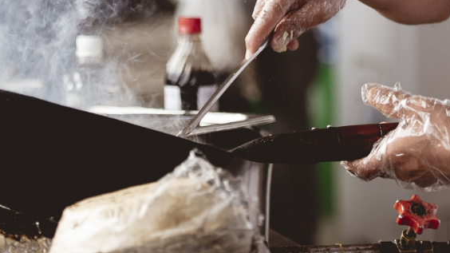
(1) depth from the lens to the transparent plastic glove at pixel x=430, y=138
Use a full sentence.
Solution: The depth of the transparent plastic glove at pixel x=430, y=138 is 1.41m.
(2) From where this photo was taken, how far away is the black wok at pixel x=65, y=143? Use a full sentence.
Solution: The camera is separated from the black wok at pixel x=65, y=143 by 1.24m.
